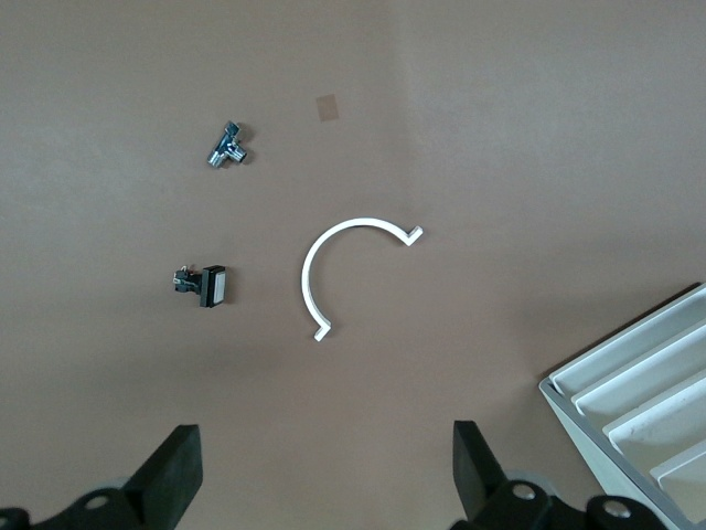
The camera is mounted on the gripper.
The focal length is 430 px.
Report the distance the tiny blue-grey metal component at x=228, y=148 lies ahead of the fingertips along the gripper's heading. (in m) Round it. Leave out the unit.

0.37

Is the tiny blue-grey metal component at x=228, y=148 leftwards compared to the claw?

Yes.

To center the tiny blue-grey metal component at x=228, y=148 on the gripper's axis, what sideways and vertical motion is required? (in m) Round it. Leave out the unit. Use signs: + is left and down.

0.15, -0.18

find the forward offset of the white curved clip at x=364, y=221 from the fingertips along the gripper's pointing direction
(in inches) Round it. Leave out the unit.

15

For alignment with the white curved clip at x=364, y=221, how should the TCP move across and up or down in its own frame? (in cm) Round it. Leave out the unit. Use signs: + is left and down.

-2, -9

